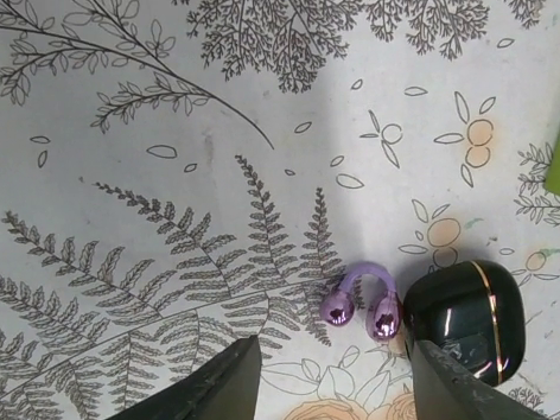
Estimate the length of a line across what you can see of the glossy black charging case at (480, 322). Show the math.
True span ≈ 4.2 cm
Endpoints: (408, 327), (524, 320)
Span in pixels = √((524 − 408)² + (327 − 320)²) = 116 px
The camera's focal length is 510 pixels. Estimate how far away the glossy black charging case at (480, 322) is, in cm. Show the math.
Distance = focal length × true span / span in pixels = 510 × 4.2 / 116 = 18.5 cm
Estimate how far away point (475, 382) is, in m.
0.109
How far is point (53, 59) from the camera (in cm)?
13.9
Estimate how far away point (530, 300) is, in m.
0.208
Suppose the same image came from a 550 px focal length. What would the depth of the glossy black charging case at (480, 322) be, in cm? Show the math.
Distance = focal length × true span / span in pixels = 550 × 4.2 / 116 = 19.9 cm
